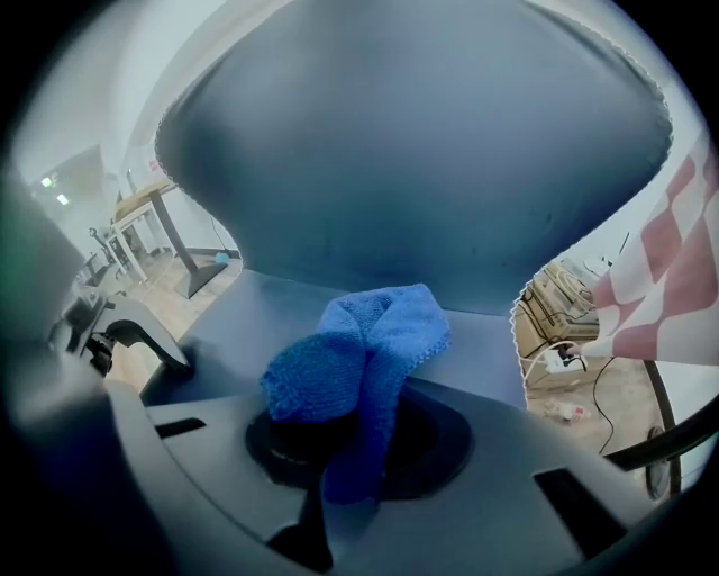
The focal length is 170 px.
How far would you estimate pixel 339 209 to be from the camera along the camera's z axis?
0.139m

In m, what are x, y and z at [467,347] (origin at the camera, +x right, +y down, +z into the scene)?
(0.095, 0.054, 0.134)

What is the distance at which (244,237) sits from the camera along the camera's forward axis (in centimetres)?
19.8

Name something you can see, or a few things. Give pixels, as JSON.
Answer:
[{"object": "bunched blue cloth", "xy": [371, 339]}]

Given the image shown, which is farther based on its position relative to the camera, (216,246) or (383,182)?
(216,246)

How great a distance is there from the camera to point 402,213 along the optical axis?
0.125 meters

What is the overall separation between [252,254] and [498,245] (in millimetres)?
285

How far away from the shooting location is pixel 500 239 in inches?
4.26

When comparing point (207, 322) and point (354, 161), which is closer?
point (354, 161)

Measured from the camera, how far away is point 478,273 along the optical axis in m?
0.133

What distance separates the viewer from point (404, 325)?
0.333 ft

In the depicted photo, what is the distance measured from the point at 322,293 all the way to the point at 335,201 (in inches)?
4.04

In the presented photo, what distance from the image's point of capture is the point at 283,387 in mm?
64

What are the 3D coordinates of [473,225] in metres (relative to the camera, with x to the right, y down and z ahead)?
(0.084, -0.047, 0.111)

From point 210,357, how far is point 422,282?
230 millimetres

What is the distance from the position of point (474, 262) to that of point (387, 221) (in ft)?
0.271

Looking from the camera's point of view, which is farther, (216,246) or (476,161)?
(216,246)

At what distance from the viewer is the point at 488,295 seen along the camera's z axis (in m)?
0.141
